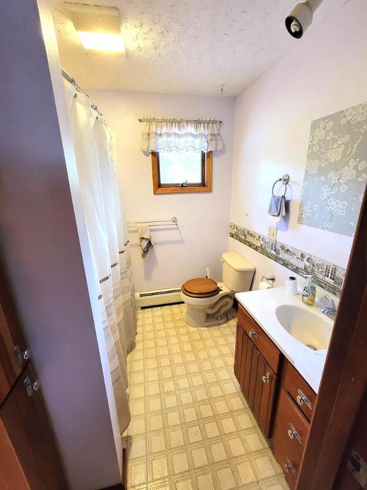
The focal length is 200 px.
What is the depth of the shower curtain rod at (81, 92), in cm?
86.6
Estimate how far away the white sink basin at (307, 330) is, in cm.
119.5
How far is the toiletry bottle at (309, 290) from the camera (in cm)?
122.2
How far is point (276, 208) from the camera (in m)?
1.524
